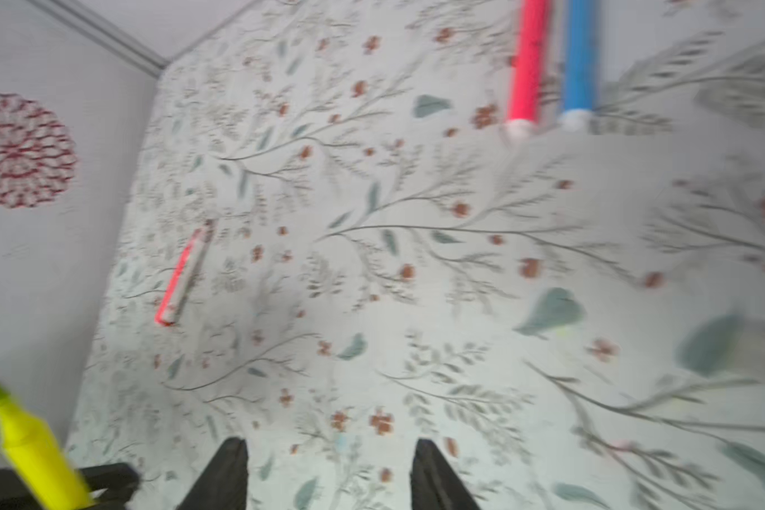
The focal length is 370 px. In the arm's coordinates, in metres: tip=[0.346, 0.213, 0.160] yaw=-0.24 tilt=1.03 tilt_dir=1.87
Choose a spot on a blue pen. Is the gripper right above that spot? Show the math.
Blue pen: pixel (580, 66)
Where the gripper would land: (504, 424)
Error right in the image ~ 0.074 m
Error up in the image ~ 0.173 m
Image right, in the arm's axes = (cos(yaw), sin(yaw)) = (cos(-0.24), sin(-0.24)) = (0.971, -0.238)
Image up, in the arm's axes = (-sin(yaw), cos(yaw)) = (0.238, 0.971)
Move = error right * image right + error up * image up = 0.074 * (0.971, -0.238) + 0.173 * (0.238, 0.971) = (0.113, 0.150) m
New position = tip + move = (0.346, 0.213) + (0.113, 0.150) = (0.459, 0.363) m
Length of the move = sqrt(0.113**2 + 0.150**2) = 0.188 m
Lined up (within 0.02 m)? 0.188 >= 0.02, so no
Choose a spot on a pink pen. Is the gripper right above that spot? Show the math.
Pink pen: pixel (520, 124)
Where the gripper would land: (504, 424)
Error right in the image ~ 0.039 m
Error up in the image ~ 0.155 m
Image right, in the arm's axes = (cos(yaw), sin(yaw)) = (cos(-0.24), sin(-0.24)) = (0.971, -0.238)
Image up, in the arm's axes = (-sin(yaw), cos(yaw)) = (0.238, 0.971)
Move = error right * image right + error up * image up = 0.039 * (0.971, -0.238) + 0.155 * (0.238, 0.971) = (0.075, 0.141) m
New position = tip + move = (0.346, 0.213) + (0.075, 0.141) = (0.421, 0.354) m
Length of the move = sqrt(0.075**2 + 0.141**2) = 0.160 m
Lined up (within 0.02 m)? 0.160 >= 0.02, so no
